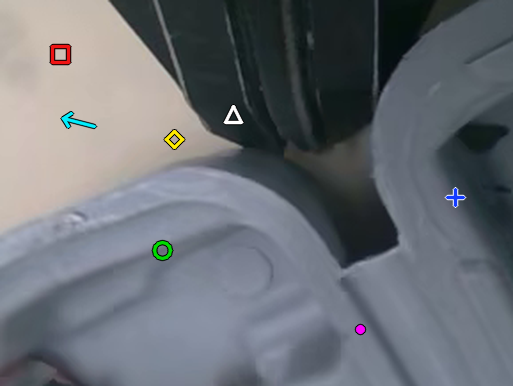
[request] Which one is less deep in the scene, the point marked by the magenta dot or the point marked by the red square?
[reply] the point marked by the magenta dot
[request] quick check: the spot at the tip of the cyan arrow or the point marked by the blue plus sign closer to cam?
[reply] the point marked by the blue plus sign
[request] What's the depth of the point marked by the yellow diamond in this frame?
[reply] ~10.5 cm
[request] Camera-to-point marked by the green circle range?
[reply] ~9.0 cm
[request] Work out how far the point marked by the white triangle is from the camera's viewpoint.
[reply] ~8.4 cm
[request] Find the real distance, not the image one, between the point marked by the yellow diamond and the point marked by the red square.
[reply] ~2.1 cm
